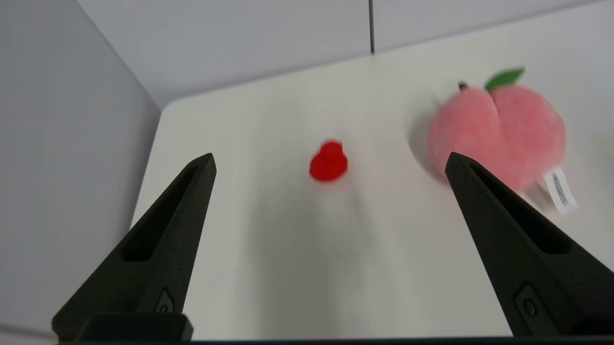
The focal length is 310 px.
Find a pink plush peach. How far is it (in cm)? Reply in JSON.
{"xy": [497, 125], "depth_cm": 28.8}
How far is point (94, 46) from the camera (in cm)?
43.2
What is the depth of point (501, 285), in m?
0.09
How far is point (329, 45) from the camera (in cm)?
50.9
